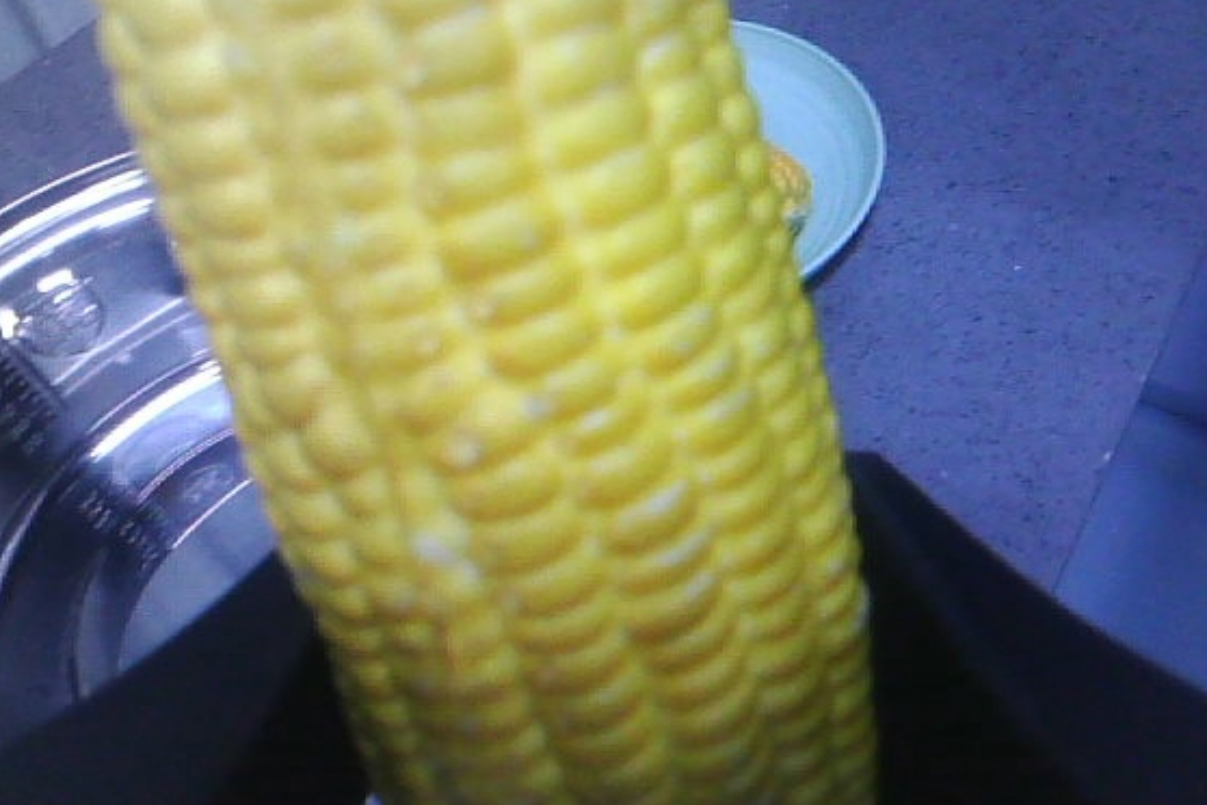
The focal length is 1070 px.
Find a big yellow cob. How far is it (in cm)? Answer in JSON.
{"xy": [509, 310], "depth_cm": 7.3}
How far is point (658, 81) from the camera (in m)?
0.076
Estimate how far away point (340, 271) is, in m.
0.074
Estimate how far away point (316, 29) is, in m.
0.068
